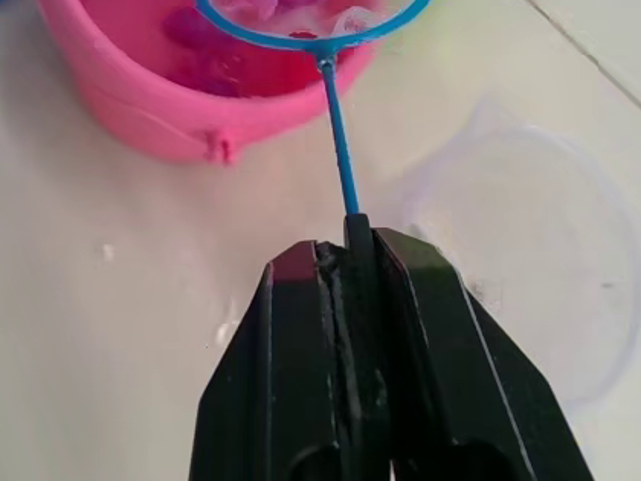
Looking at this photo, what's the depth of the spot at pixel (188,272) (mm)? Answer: 253 mm.
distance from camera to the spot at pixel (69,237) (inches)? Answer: 9.4 in.
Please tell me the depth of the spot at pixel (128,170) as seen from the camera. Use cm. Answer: 25.1 cm.
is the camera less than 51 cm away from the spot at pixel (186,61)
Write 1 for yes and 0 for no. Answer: 1
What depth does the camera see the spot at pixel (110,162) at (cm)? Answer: 24.9 cm.
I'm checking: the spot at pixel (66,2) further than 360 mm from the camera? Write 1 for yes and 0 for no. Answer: 0
